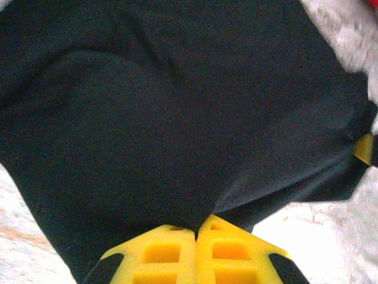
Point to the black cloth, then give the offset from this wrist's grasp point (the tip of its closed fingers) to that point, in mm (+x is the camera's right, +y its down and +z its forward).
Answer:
(177,118), offset (-15, -57, 123)

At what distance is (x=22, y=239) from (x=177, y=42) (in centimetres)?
23.9

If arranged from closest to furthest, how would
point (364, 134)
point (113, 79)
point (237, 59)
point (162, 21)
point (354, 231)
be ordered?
point (113, 79) < point (162, 21) < point (237, 59) < point (364, 134) < point (354, 231)

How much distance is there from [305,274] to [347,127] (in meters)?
0.20

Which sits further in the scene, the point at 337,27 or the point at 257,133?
the point at 337,27

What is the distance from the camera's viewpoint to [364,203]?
1.144ft

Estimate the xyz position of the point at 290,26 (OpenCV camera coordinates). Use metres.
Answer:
(0.130, -0.153, 0.302)

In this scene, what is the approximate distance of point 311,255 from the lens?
0.31m

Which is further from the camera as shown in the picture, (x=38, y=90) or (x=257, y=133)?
(x=257, y=133)

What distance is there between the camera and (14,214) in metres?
0.21

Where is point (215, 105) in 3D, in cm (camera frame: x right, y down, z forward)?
(2.5, -3.8, 23.8)

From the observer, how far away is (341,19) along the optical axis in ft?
1.14

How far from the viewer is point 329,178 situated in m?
0.30

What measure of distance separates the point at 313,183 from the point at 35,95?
1.018 ft

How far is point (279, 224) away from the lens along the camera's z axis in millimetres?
300

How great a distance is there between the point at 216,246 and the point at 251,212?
198 mm

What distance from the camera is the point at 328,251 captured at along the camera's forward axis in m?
0.32

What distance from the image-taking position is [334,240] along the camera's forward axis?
12.92 inches
